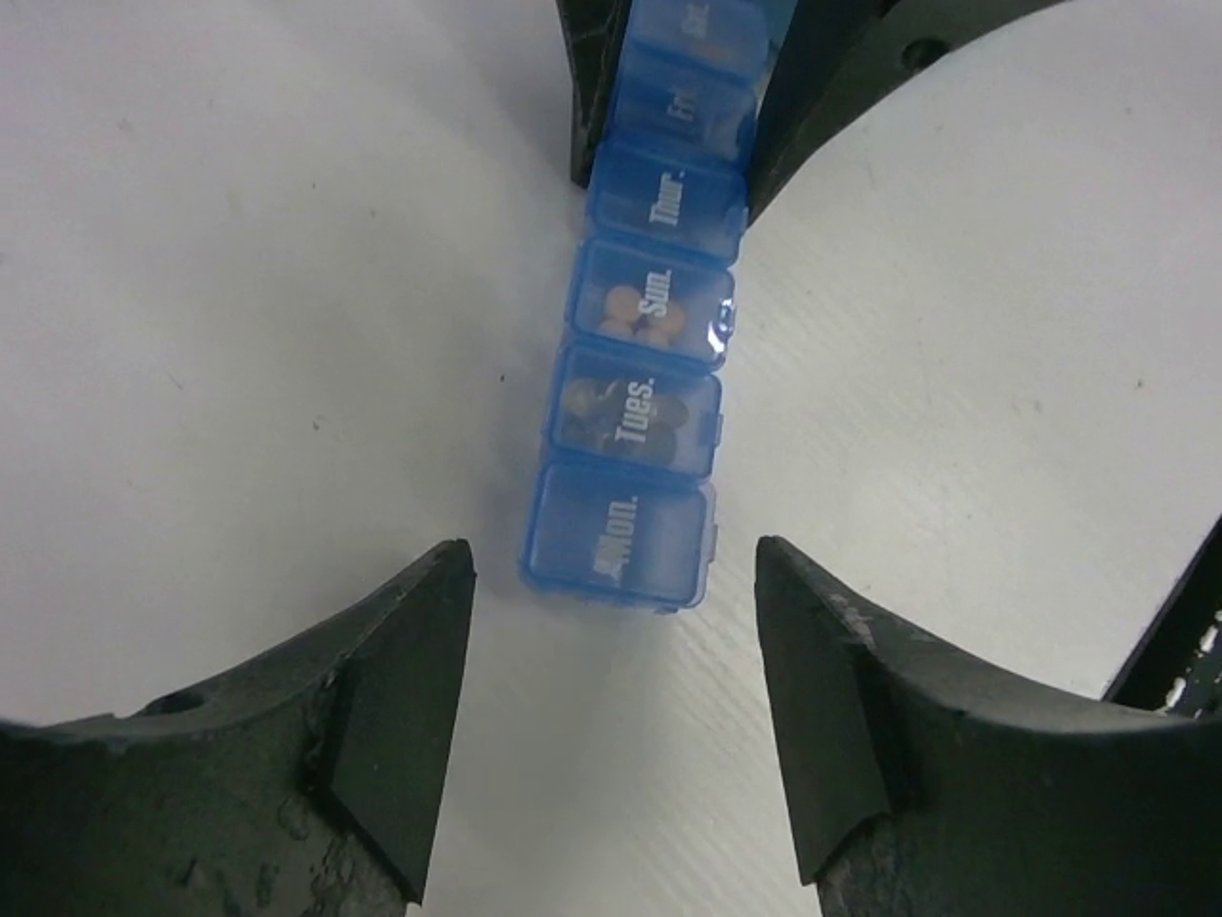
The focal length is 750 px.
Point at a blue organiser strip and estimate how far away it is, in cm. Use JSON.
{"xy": [621, 530], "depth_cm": 16.4}
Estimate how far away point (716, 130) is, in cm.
19.1
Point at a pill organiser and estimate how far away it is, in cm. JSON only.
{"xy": [642, 297], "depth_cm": 17.9}
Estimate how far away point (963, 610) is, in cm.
20.0
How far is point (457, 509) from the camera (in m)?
0.179
